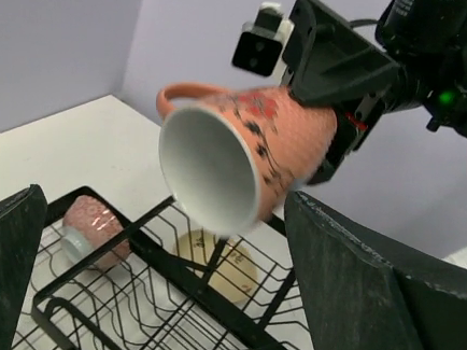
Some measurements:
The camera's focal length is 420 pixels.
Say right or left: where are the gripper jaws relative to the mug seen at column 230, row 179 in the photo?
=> Left.
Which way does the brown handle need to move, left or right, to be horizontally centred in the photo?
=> Right.
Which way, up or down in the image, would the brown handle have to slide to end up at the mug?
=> Down.
